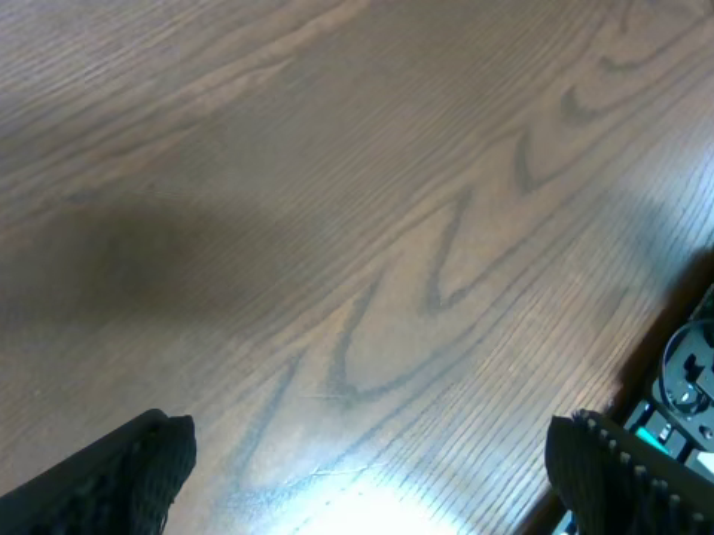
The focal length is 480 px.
pixel 432,144 depth: 41 centimetres
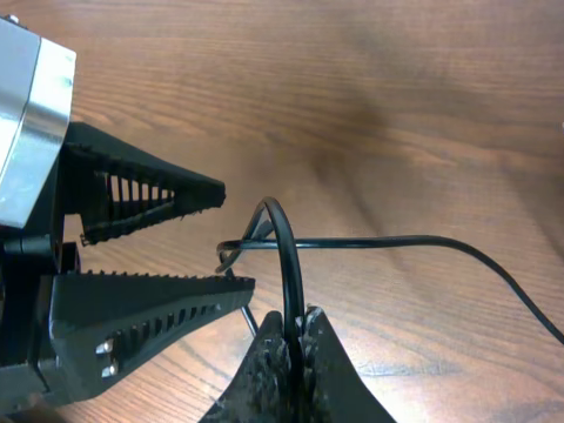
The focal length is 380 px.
pixel 554,407 depth: 29 centimetres
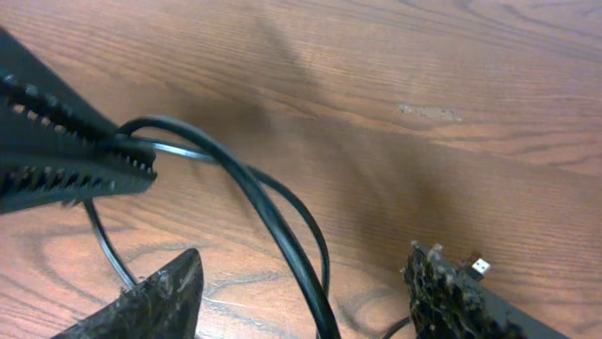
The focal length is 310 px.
pixel 370,304 depth: 30 centimetres
